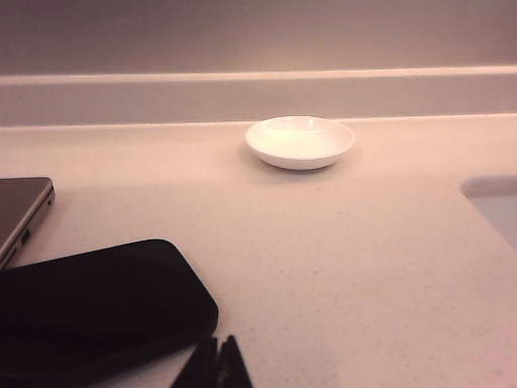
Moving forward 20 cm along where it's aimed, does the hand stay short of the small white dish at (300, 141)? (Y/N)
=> Y
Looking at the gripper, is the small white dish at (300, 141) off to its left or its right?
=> Confirmed: right.
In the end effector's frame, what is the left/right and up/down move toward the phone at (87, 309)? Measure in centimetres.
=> Aligning the claw with the phone at (87, 309) in the gripper's frame takes 8.4 cm left and 10.1 cm down.
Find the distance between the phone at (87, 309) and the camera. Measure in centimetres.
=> About 23.8 cm from the camera.
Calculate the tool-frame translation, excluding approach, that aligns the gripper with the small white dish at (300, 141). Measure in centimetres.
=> The gripper should go 3.8 cm right and 12.7 cm down.
